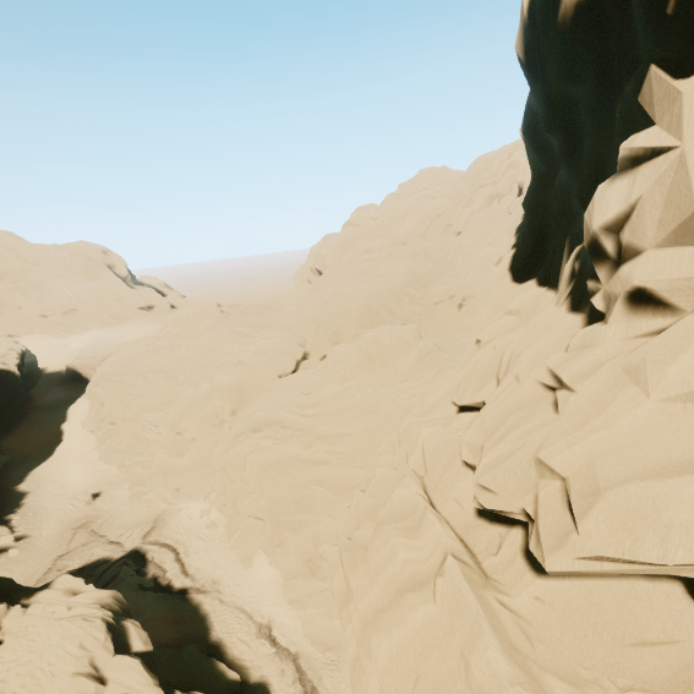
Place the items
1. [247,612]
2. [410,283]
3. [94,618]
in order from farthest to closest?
[410,283], [247,612], [94,618]

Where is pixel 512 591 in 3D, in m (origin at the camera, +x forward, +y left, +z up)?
(7.02, -2.91, -4.33)

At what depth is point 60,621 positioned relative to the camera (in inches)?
723

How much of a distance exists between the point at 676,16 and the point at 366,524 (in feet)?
33.8

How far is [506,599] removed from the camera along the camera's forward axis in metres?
6.76

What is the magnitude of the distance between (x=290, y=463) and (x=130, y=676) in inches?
530

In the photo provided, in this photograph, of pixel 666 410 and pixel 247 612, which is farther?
pixel 247 612

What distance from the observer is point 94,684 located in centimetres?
1599

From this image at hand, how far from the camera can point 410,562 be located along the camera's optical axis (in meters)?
7.88

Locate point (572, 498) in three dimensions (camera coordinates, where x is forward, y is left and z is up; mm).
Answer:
(5183, -2906, -1966)

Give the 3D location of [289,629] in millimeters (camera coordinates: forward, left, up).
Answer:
(23434, 3517, -17093)

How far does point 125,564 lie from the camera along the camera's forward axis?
29.7 m

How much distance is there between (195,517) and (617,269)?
36.4 metres

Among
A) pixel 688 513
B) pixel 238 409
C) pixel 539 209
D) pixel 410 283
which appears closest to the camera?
pixel 688 513

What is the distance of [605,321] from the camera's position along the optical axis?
6.96m

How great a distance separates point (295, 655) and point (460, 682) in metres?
20.6

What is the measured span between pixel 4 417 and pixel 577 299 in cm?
6637

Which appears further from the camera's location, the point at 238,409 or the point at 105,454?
the point at 105,454

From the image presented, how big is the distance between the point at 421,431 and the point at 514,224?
34.1 ft

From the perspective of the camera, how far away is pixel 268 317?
154ft

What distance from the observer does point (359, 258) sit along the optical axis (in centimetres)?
4197

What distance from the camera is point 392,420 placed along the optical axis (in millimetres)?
26059

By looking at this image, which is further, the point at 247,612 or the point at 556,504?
the point at 247,612
